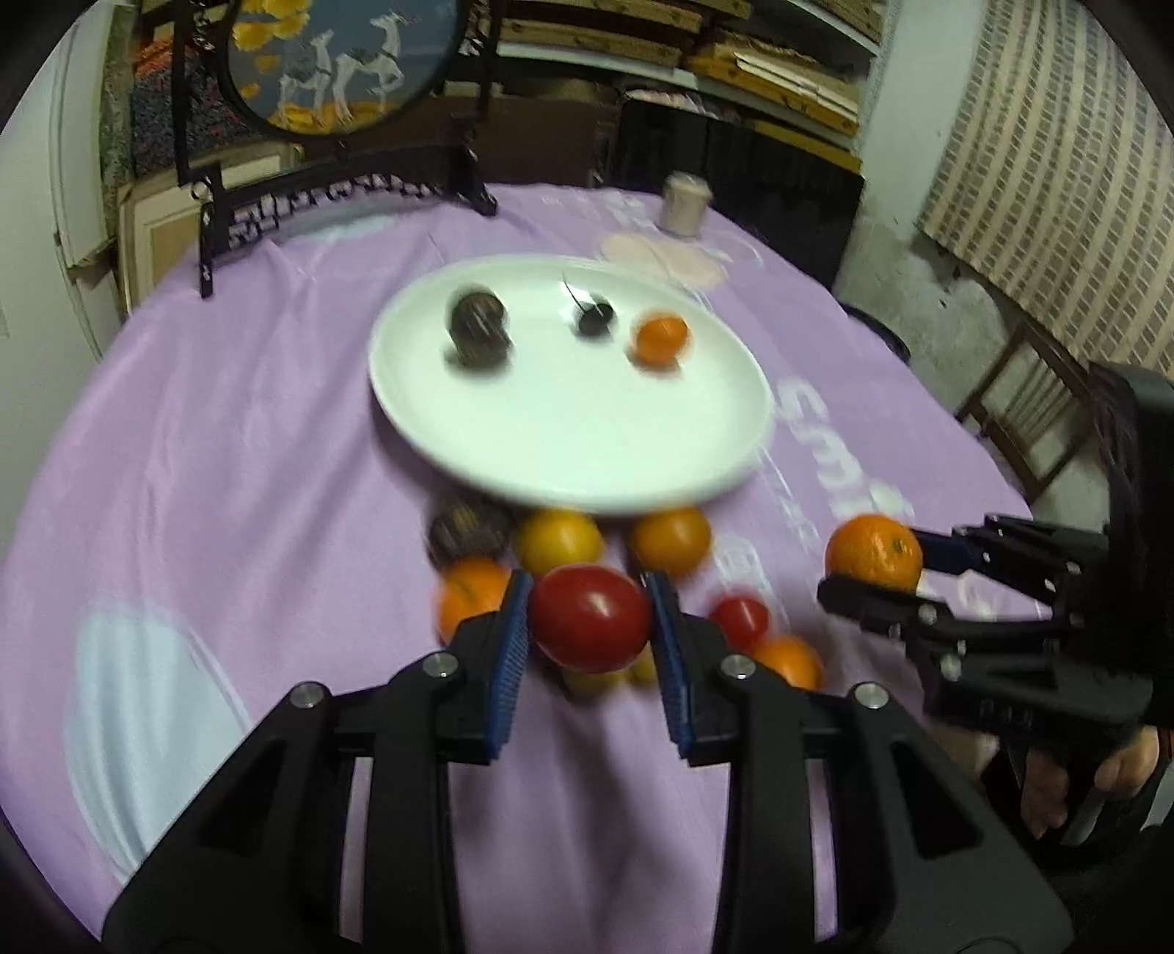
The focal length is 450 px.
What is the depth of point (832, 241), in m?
1.340
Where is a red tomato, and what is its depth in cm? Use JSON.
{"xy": [591, 621], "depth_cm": 10.0}
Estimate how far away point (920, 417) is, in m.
0.363
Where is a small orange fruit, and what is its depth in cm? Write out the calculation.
Pixel: (662, 340)
Opposite edges: (653, 371), (667, 314)
Span in pixels = √((667 - 653)² + (371 - 314)²) = 59 px
True span ≈ 4.2 cm
Distance = focal length × true span / span in pixels = 450 × 4.2 / 59 = 32.0 cm
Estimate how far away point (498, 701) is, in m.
0.069
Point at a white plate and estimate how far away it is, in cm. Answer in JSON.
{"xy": [573, 470], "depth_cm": 23.7}
